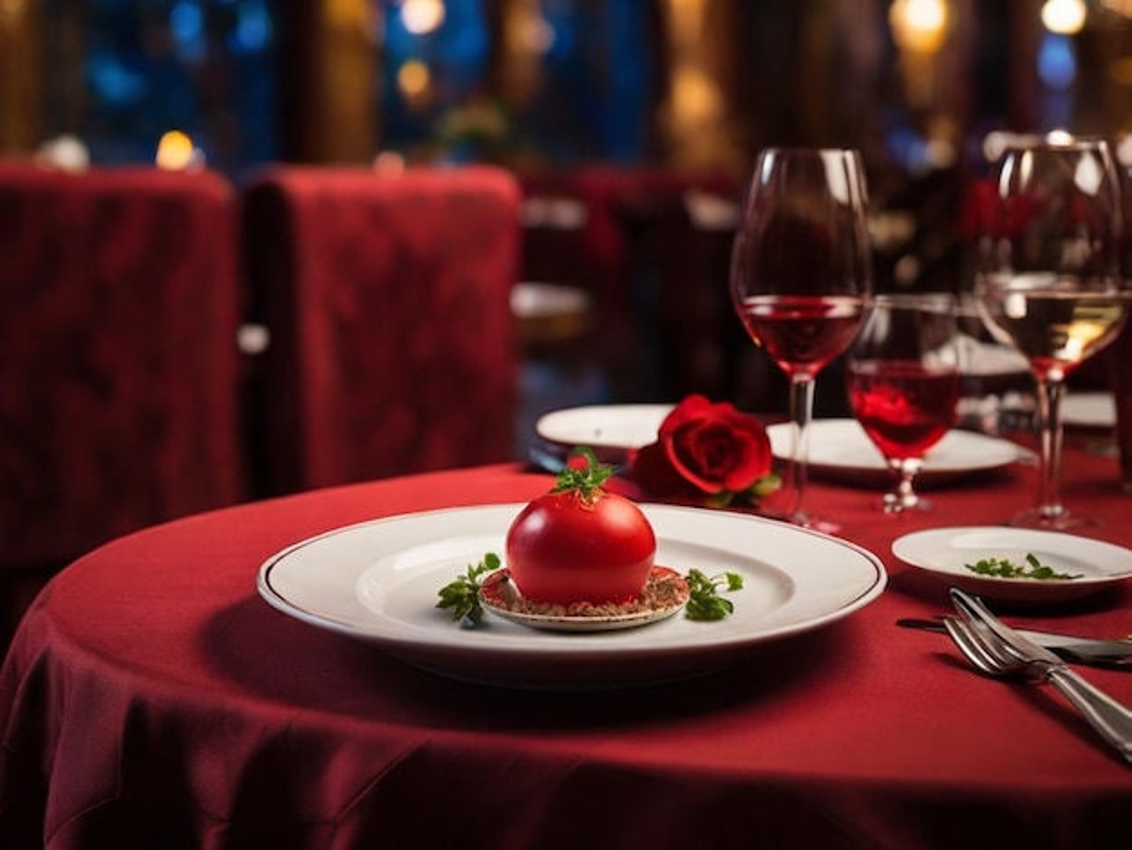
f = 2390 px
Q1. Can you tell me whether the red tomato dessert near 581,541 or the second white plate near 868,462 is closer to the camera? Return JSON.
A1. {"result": "red tomato dessert"}

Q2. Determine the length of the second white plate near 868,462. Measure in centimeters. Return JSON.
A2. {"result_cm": 16.3}

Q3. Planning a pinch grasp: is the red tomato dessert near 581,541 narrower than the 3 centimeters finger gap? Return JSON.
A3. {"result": false}

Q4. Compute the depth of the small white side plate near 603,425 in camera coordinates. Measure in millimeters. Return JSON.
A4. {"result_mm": 1633}

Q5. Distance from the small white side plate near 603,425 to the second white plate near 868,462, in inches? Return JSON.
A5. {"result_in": 7.8}

